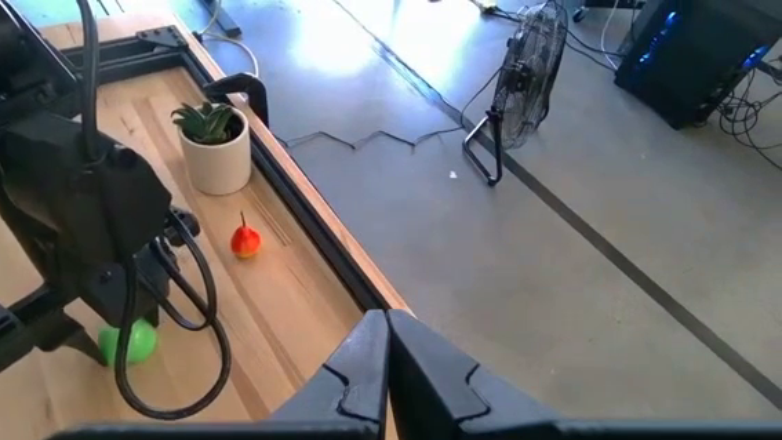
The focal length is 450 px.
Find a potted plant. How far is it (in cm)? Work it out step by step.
Position in the image: (213, 124)
Edges: (205, 102), (229, 192)
Size in the image = √((229 - 205)² + (192 - 102)²) = 93 px
Physical size ≈ 10.2 cm
Depth = focal length · physical size / size in the image = 450 · 10.2 / 93 = 49.4 cm
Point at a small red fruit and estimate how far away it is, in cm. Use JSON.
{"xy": [247, 236], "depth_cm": 46.1}
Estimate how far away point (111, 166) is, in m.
0.24
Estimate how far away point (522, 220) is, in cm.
177.2
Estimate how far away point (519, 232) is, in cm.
172.9
